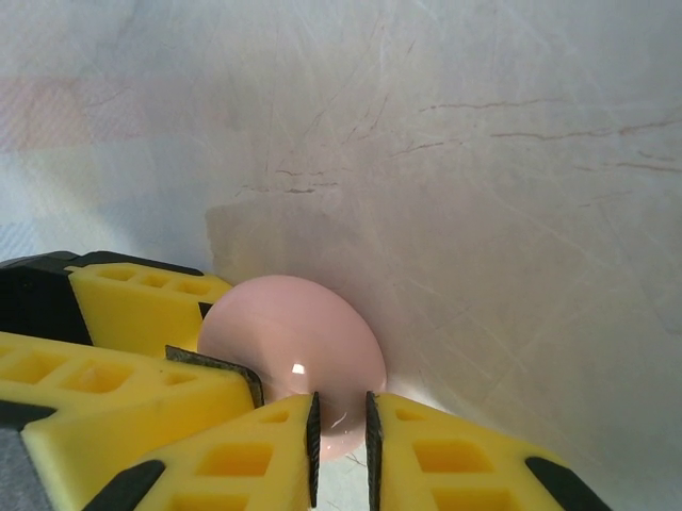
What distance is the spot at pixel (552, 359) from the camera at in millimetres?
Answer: Approximately 75 millimeters.
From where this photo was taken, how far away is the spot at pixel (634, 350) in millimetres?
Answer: Approximately 66 millimeters.
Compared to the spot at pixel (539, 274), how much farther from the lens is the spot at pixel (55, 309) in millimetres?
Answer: Approximately 46 millimeters.
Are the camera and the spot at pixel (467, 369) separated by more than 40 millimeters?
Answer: Yes.
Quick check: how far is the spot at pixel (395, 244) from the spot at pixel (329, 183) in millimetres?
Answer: Approximately 21 millimeters.
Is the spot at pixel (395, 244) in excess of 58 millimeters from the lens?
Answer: Yes.
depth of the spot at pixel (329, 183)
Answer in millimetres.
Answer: Approximately 97 millimeters.
